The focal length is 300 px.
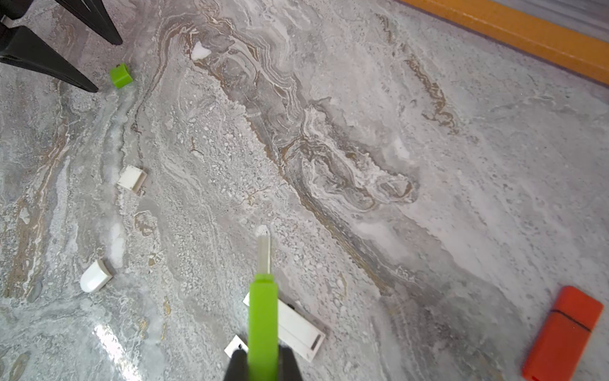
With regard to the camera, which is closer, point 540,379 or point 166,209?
point 540,379

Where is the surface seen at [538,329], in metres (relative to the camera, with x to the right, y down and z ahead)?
(0.129, 0.073, 0.193)

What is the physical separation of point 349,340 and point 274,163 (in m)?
0.124

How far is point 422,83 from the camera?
25.3 centimetres

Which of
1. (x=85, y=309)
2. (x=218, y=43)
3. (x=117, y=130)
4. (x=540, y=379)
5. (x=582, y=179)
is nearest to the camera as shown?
(x=540, y=379)

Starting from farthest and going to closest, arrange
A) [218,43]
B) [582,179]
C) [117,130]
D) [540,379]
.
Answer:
[218,43] → [117,130] → [582,179] → [540,379]

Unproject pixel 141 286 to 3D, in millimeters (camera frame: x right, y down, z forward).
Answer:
(-118, 65, 204)

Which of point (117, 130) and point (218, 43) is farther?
point (218, 43)

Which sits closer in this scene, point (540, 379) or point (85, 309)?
point (540, 379)

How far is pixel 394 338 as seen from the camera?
7.53 inches

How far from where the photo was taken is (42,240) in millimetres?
218

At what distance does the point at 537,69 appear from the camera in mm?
253

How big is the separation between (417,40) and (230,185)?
0.189 m

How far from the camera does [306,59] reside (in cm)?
26.8

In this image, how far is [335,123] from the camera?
0.245 meters

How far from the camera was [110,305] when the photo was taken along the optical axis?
0.200 meters

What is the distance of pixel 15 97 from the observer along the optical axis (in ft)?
0.888

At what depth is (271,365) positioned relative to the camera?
79 millimetres

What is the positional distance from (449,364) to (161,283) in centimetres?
18.6

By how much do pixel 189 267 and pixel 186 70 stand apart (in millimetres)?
170

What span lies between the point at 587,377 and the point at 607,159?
12.6 cm

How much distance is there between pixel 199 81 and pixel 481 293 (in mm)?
258

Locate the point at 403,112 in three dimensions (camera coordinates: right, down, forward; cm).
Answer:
(7.2, -5.4, 24.5)
